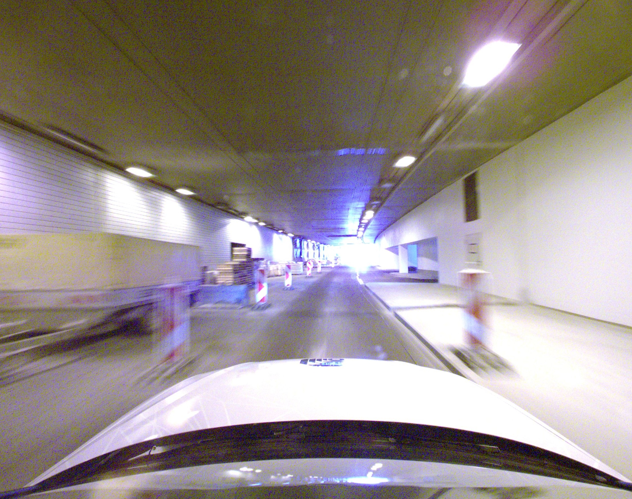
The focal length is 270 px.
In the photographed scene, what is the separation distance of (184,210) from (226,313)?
270 inches

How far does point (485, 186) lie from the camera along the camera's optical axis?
8.81 meters

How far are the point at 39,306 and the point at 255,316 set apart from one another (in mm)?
3976

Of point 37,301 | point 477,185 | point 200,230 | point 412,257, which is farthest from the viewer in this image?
point 412,257

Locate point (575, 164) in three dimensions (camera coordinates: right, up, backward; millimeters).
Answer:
(5342, 1726, -5538)

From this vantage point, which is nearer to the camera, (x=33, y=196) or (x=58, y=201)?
(x=33, y=196)

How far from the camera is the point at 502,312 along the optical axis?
6.01m

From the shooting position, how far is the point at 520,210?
7.17 metres

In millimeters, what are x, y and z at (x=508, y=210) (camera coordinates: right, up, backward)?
(5485, 1082, -7677)

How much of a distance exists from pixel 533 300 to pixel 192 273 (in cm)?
866

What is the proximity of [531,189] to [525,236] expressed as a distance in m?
1.17

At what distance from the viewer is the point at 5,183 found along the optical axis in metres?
5.65

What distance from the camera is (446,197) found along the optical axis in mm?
11763

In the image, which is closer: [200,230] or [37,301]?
[37,301]

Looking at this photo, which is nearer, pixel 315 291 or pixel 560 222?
pixel 560 222

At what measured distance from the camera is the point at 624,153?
4.61m

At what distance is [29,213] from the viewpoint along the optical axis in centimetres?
608

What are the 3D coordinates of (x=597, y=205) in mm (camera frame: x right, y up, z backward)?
(5356, 820, -5095)

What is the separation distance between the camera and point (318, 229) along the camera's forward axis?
2842 cm

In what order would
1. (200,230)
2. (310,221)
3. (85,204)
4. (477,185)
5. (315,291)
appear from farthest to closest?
(310,221)
(200,230)
(315,291)
(477,185)
(85,204)

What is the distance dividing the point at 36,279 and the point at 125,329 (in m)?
1.99

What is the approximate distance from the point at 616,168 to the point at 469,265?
5.49 m

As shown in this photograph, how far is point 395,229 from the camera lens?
78.0 ft
